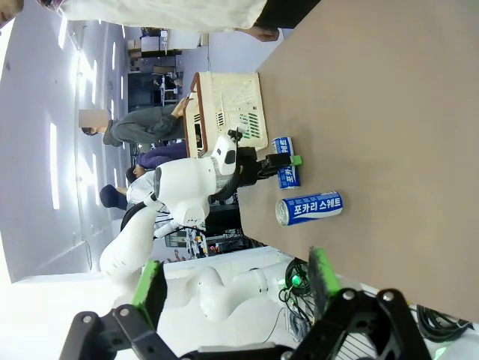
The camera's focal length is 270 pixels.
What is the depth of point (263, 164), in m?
0.622
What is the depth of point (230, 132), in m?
0.594
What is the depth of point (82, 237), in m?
3.540
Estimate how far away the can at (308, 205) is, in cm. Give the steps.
True size ≈ 4.9 cm
Endpoints: (307, 195), (311, 220)
Apparent size = √((311 - 307)² + (220 - 195)²) = 25 px
Depth = focal length × true size / apparent size = 270 × 4.9 / 25 = 52.9 cm
